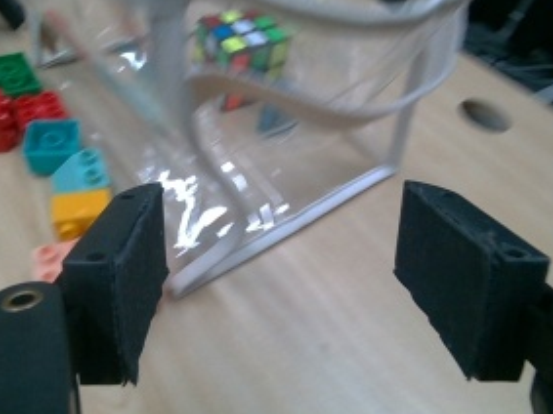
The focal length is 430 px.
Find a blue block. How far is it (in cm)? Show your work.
Position in the image: (51, 145)
Edge pixels: (24, 147), (81, 147)
Span in the image = 81 - 24 = 57 px
Real span ≈ 3.6 cm
Distance = focal length * real span / span in the image = 430 * 3.6 / 57 = 27.2 cm
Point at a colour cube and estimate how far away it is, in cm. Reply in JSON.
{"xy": [241, 40], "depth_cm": 32.5}
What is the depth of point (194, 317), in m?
0.238
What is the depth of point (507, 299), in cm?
6.8
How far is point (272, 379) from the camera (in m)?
0.223
